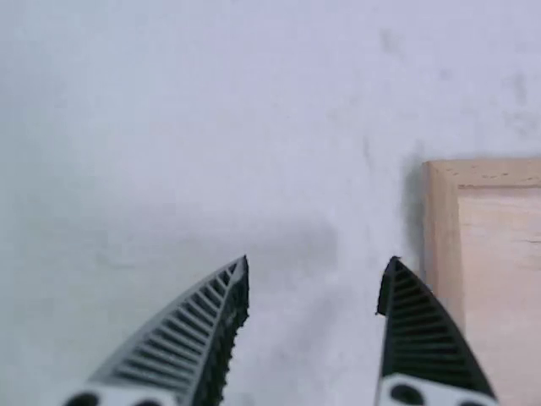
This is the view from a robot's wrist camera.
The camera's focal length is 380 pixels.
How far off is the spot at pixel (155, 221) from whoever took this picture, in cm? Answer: 14.6 centimetres or so.
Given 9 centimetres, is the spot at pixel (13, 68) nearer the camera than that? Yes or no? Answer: no
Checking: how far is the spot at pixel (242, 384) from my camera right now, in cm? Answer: I'd say 14.2 centimetres.
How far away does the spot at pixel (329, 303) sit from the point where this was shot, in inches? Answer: Somewhere near 5.7 inches.
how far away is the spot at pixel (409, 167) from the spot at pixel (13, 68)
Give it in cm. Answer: Around 16.0 centimetres.
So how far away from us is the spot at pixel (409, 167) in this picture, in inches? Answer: I'd estimate 5.9 inches.
